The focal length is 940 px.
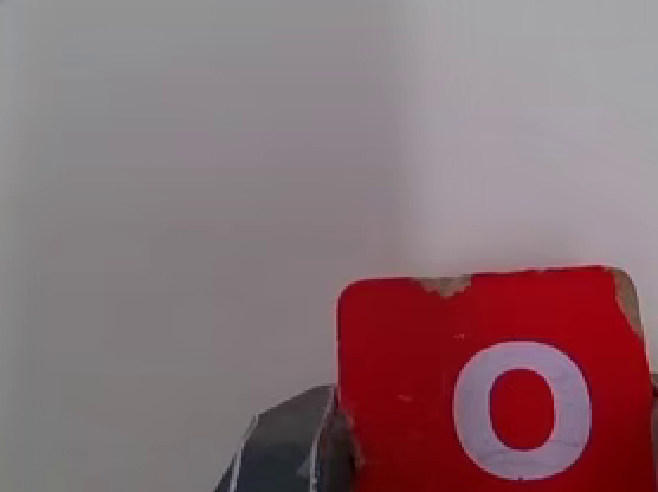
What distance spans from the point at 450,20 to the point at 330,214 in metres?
0.034

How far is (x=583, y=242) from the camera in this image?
11.4cm

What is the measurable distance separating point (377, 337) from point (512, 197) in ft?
0.095

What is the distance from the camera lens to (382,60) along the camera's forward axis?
130mm

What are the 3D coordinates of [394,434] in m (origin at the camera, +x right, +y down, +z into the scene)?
(0.007, 0.020, 0.095)

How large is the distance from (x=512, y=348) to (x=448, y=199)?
0.026m

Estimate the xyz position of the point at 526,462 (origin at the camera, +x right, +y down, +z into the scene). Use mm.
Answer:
(20, 22, 92)

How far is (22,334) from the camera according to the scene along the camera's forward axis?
119 millimetres

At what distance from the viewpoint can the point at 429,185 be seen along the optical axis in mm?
120

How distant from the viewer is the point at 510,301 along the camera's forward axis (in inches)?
3.99

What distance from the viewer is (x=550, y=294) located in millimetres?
101

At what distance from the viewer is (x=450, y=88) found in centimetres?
12.7

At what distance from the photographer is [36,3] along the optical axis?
0.457 feet

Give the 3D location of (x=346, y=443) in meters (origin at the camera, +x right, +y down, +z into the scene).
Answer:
(0.002, 0.020, 0.092)

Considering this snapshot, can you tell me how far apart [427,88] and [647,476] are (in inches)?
2.37

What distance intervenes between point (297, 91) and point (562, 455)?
0.062 metres

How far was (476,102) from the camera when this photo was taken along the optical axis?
12.6 centimetres
